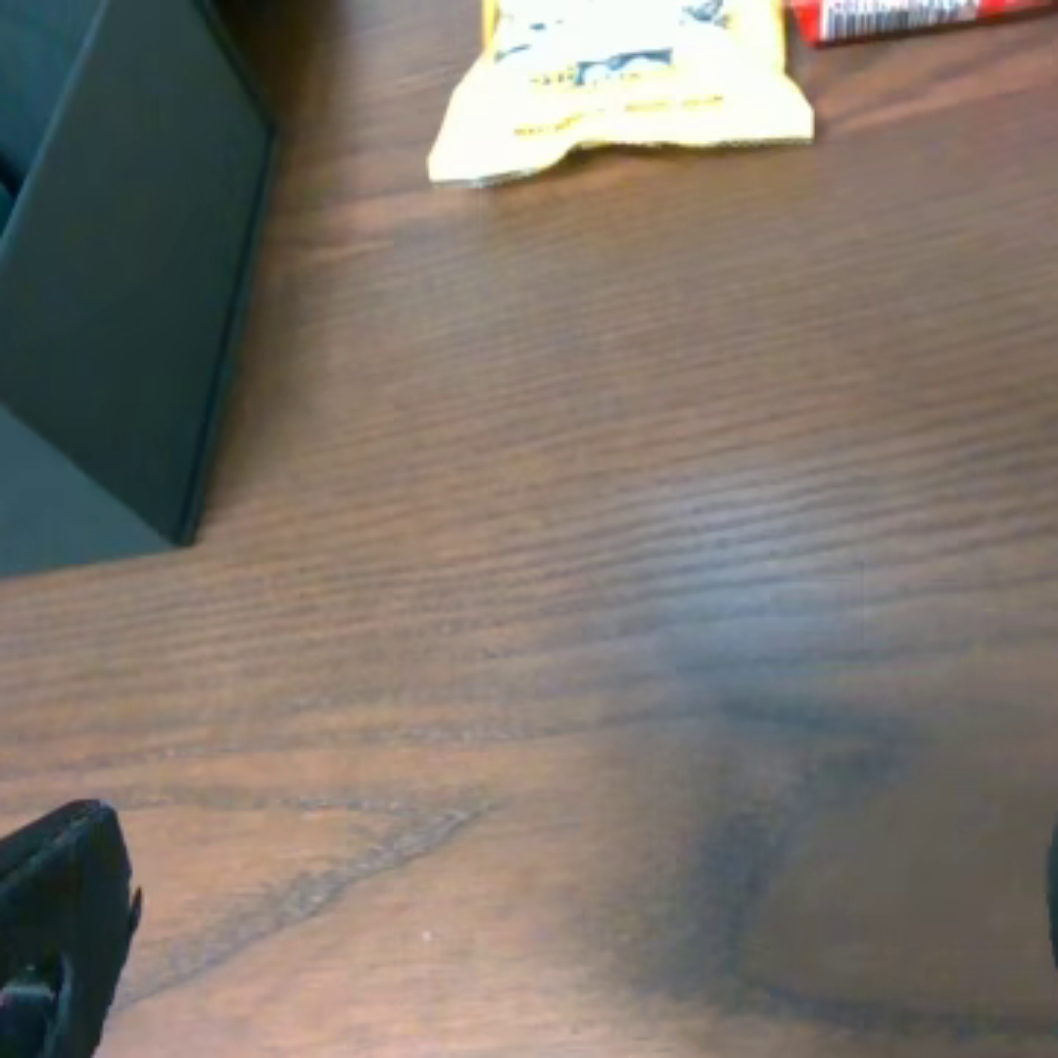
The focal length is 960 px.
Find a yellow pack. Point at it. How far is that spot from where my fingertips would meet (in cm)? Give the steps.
Where the fingertips would meet: at (571, 875), depth ≈ 9.5 cm
Yellow pack: at (603, 72), depth ≈ 27.6 cm
Ahead = object depth - fingertip depth = 27.6 - 9.5 = 18.1 cm
Right of the fingertips ≈ 0.9 cm
Down from the fingertips ≈ -16.6 cm
Straight-line distance = √(ahead² + right² + down²) = √(18.1² + 0.9² + (-16.6)²) = 24.6 cm
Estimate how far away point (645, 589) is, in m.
0.215
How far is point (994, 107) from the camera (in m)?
0.263
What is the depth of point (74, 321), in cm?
22.3
